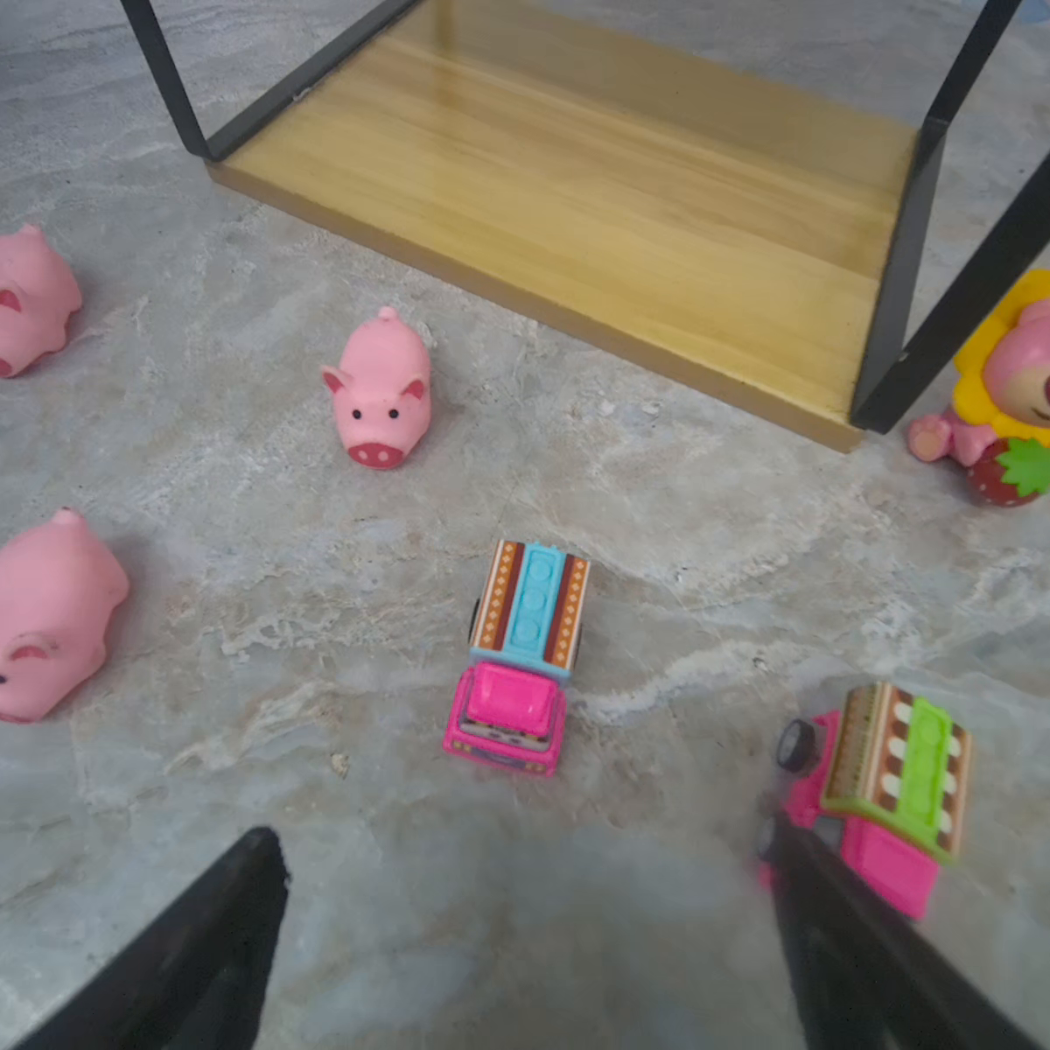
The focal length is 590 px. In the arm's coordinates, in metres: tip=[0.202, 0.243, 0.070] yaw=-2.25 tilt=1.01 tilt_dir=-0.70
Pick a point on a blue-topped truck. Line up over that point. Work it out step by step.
Blue-topped truck: at (515, 672)
Where the gripper would land: (513, 875)
Gap right in the image ≈ 0.000 m
Gap up in the image ≈ 0.038 m
Image right, in the arm's axes = (cos(yaw), sin(yaw)) = (cos(-2.25), sin(-2.25)) = (-0.628, -0.778)
Image up, in the arm's axes = (-sin(yaw), cos(yaw)) = (0.778, -0.628)
Move = gap right × image right + gap up × image up = 0.000 × (-0.628, -0.778) + 0.038 × (0.778, -0.628) = (0.030, -0.024) m
Goal = tip + move = (0.202, 0.243) + (0.030, -0.024) = (0.232, 0.219) m
Length of the move = √(0.030² + (-0.024)²) = 0.038 m
Already lined up (within 0.02 m)? 0.038 ≥ 0.02, so no
